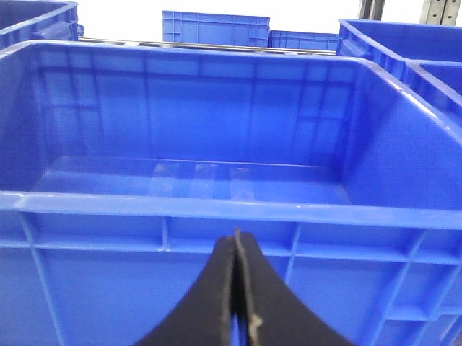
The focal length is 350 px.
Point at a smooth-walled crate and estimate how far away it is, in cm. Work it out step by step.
Position in the image: (183, 27)
Opposite edges: (163, 25), (269, 32)
Apparent span = √((269 - 163)² + (32 - 25)²) = 106 px
Real span ≈ 34.7 cm
Depth = focal length · real span / apparent span = 350 · 34.7 / 106 = 114.6 cm
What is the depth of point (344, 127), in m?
0.459
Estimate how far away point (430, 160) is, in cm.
28.7
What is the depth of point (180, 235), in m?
0.177
